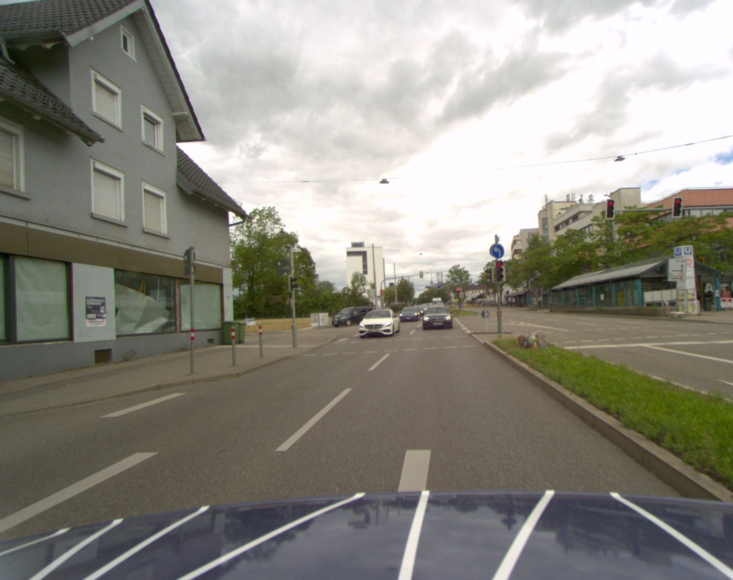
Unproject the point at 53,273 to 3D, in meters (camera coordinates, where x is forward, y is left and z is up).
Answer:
(11.09, 7.87, 0.38)

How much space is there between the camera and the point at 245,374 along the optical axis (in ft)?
32.8

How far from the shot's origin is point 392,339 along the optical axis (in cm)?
1835

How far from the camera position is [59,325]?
11125mm

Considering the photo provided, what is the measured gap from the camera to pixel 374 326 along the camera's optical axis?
61.8ft

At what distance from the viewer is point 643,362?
8168 millimetres

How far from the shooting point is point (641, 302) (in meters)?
27.0

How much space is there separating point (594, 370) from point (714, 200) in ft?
187

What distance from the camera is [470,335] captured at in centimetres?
1768

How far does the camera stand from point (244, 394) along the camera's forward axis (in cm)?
801

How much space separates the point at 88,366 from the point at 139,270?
3387 millimetres

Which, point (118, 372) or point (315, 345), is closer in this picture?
point (118, 372)

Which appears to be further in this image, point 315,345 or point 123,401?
point 315,345

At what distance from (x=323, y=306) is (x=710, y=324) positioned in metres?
49.8

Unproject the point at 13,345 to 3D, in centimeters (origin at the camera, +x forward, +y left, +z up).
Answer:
(999, 794, -134)

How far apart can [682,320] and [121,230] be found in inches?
1106

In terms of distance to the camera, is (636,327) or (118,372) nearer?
(118,372)

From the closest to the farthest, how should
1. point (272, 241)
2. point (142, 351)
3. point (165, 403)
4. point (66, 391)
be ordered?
point (165, 403) → point (66, 391) → point (142, 351) → point (272, 241)

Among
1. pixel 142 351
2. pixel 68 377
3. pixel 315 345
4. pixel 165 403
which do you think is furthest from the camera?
pixel 315 345

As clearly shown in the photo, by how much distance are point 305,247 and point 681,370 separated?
6834cm

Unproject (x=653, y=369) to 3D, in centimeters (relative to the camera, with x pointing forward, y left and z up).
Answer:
(742, -666, -182)

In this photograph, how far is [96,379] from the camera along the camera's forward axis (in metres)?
10.4

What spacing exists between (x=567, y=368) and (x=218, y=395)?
7.18 metres
